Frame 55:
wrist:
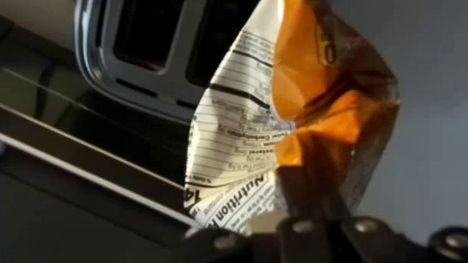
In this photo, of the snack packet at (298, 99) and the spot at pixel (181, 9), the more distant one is the spot at pixel (181, 9).
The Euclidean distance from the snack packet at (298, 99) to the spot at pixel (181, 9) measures 190 mm.
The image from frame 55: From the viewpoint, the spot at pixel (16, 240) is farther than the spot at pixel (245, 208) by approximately 241 mm.
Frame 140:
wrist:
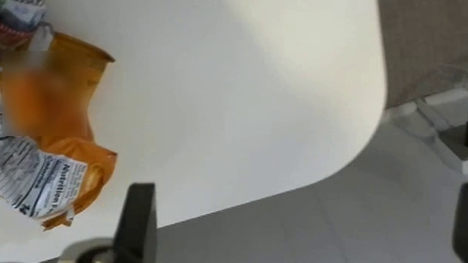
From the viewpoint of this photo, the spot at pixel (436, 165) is 1126 mm away.
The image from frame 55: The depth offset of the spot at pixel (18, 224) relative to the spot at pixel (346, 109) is 237 mm.
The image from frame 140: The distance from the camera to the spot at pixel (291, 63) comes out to 428 mm.
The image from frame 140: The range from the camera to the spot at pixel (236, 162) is 464 mm.
